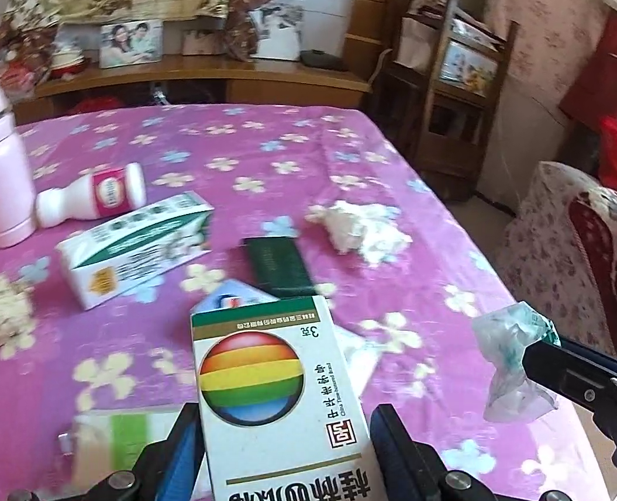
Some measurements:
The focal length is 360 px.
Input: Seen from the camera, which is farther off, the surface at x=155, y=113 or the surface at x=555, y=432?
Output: surface at x=155, y=113
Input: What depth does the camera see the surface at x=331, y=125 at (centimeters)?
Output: 63.8
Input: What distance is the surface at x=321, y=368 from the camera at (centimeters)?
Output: 10.8
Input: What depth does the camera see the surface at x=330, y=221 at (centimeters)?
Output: 34.4
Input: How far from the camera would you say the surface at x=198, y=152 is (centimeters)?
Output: 46.3
